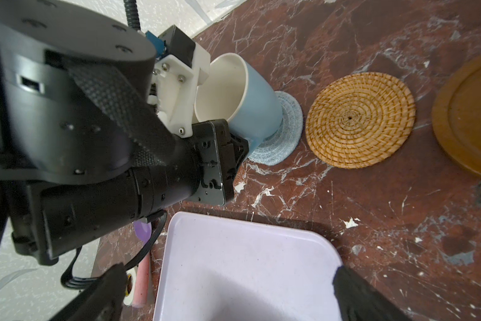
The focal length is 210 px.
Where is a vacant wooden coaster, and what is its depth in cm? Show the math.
Position in the image: (361, 115)
Edge pixels: (353, 74), (367, 166)
Apparent size = √((367 − 353)² + (166 − 74)²) = 93 px
True size ≈ 10.4 cm
Depth = focal length × true size / apparent size = 210 × 10.4 / 93 = 23.5 cm
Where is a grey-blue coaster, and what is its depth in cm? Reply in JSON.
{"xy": [278, 146], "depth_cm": 29.3}
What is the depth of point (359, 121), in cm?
23.1
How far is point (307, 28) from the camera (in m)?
0.317
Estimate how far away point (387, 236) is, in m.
0.194
